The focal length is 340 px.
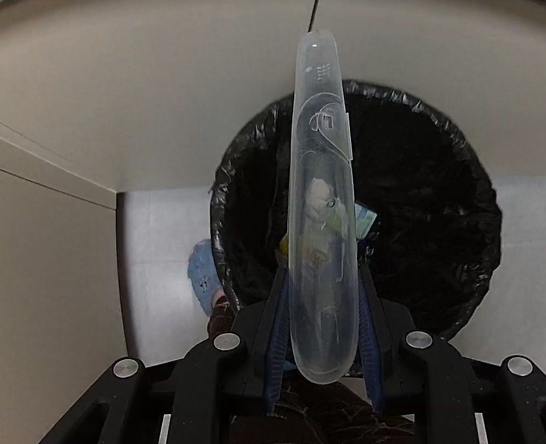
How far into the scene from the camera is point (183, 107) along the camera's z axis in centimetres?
35.5

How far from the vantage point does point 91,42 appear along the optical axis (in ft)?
0.690

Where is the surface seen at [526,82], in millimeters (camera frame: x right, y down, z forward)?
(277, -153, 268)

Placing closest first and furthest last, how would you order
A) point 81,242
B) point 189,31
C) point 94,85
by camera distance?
point 189,31 → point 94,85 → point 81,242

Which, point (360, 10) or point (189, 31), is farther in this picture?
point (189, 31)

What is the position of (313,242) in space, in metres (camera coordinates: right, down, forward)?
(0.015, 0.008, 0.126)

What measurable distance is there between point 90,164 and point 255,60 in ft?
1.378

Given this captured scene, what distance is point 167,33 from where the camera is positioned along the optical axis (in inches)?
8.63

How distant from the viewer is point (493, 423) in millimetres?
53

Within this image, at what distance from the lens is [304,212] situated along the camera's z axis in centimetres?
13.0

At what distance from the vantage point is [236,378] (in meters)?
0.073

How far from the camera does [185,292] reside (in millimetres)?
876

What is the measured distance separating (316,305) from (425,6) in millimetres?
215

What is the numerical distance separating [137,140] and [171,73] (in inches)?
7.69

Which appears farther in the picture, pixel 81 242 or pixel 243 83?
pixel 81 242

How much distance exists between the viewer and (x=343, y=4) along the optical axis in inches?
7.60

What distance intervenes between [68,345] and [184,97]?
0.511 metres

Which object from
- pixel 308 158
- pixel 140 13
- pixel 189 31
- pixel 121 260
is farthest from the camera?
pixel 121 260

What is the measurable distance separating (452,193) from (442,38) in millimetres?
170

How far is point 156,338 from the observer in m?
0.864

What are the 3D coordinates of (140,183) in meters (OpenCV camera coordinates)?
(-0.301, -0.082, 0.711)

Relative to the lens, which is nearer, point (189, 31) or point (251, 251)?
point (189, 31)

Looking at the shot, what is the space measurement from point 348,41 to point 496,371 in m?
0.255
